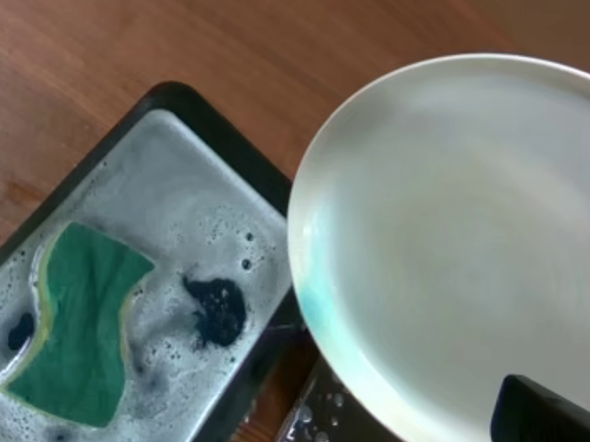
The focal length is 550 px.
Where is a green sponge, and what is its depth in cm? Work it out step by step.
Pixel: (81, 322)
Edges: (54, 415), (110, 236)
Span in the image = √((110 - 54)² + (415 - 236)²) = 188 px
Real span ≈ 11.9 cm
Distance = focal length · real span / span in the image = 550 · 11.9 / 188 = 34.8 cm
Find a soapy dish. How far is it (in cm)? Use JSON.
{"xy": [475, 246], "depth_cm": 22.5}
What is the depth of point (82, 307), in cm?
35.7
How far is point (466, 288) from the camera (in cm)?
23.0
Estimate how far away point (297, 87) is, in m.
0.477
